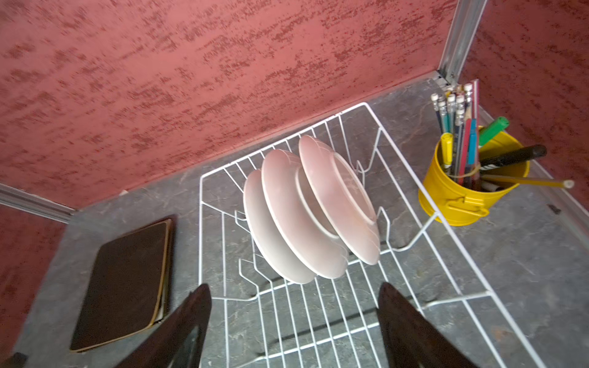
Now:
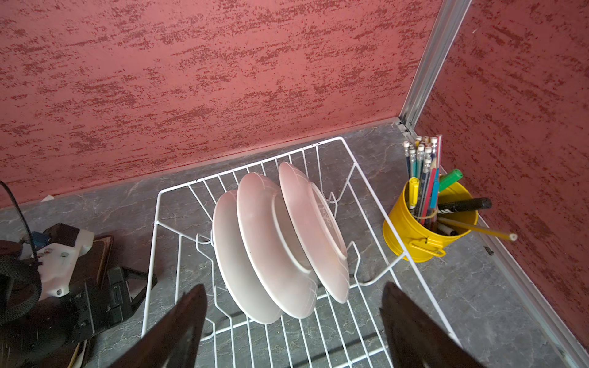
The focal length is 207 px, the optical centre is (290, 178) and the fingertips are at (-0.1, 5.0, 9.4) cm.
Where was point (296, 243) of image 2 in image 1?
[320, 213]
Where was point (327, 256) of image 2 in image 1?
[353, 223]
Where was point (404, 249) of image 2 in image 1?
[436, 210]
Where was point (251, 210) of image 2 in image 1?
[278, 185]
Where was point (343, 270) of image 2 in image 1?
[371, 235]
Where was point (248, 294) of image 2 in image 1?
[283, 260]
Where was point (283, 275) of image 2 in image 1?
[315, 244]
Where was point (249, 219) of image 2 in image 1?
[276, 193]
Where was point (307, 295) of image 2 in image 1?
[338, 259]
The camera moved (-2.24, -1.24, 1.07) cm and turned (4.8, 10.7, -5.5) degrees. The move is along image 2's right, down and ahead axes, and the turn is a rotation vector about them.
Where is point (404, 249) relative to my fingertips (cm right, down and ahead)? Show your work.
Match in image 1: (436, 210)
Lens distortion: small
Corrected for the turn = (436, 210) rotated by (-4.8, -10.7, 5.5) degrees = (382, 235)
Shift in x = 382 - 404 = -22 px
Pixels from centre = 382 - 290 = 92 px
Depth = (focal length * move right - pixels from centre * move ahead) / shift = (207 * (-2.24) - 92 * 1.07) / (-22) = (-463.68 - 98.44) / (-22) = -562.12 / (-22) = 25.6 cm
Right of the camera: about 14.1 cm
Down from the camera: about 8.2 cm
From the fingertips = (right, down, depth) - fingertips = (14.1, 8.2, 25.6) - (-0.1, 5.0, 9.4) = (14.2, 3.2, 16.2) cm
Between the fingers? no
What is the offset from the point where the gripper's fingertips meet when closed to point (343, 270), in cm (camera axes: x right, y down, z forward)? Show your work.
Match in image 1: (371, 235)
Lens distortion: small
Corrected for the turn = (371, 235) rotated by (-4.8, -10.7, 5.5) degrees = (324, 256)
Shift in x = 324 - 343 = -19 px
Pixels from centre = 324 - 290 = 34 px
Depth = (focal length * move right - pixels from centre * move ahead) / shift = (207 * (-2.24) - 34 * 1.07) / (-19) = (-463.68 - 36.38) / (-19) = -500.06 / (-19) = 26.3 cm
Right of the camera: about 6.7 cm
Down from the camera: about 10.8 cm
From the fingertips = (right, down, depth) - fingertips = (6.7, 10.8, 26.3) - (-0.1, 5.0, 9.4) = (6.8, 5.8, 16.9) cm
Between the fingers? no
